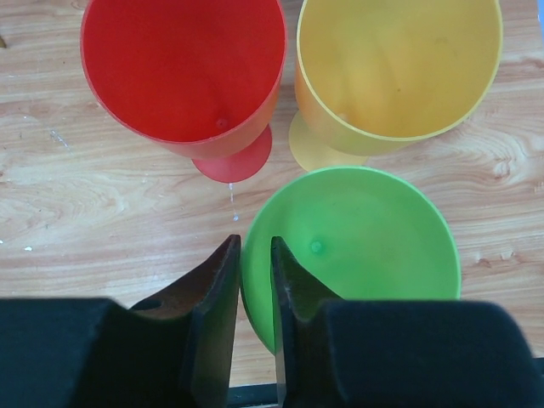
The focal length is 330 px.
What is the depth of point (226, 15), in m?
0.165
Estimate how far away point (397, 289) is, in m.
0.161
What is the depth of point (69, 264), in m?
0.292
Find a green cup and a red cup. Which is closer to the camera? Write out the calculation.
Green cup: pixel (358, 225), depth ≈ 17.1 cm
Red cup: pixel (185, 71), depth ≈ 19.5 cm
Comparison: 17.1 < 19.5
Closer: green cup
